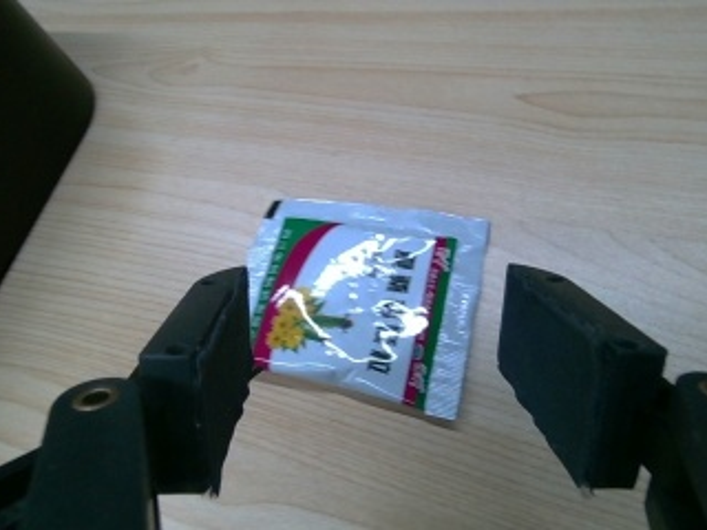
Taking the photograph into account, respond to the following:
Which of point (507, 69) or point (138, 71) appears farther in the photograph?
point (138, 71)

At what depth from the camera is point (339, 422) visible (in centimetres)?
15.4

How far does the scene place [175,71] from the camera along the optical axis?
24.0cm

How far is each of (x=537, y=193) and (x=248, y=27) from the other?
0.550 feet

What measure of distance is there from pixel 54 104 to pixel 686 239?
0.258 m

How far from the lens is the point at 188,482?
7.0 centimetres

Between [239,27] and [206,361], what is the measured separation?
0.735 ft

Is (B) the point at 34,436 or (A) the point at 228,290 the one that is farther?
(B) the point at 34,436

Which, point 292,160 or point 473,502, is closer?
point 473,502

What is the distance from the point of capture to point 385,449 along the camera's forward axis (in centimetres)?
14.8

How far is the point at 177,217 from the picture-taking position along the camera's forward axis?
201mm

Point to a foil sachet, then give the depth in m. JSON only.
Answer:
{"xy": [365, 301], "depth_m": 0.159}

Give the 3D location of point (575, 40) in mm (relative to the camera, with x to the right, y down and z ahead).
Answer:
(90, -91, 197)

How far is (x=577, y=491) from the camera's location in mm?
134

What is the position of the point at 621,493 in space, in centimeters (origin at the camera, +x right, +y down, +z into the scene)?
(7.3, 6.2, 13.2)

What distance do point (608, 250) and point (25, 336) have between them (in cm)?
22.3

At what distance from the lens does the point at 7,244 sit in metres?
0.203

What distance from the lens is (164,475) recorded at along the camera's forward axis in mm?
69
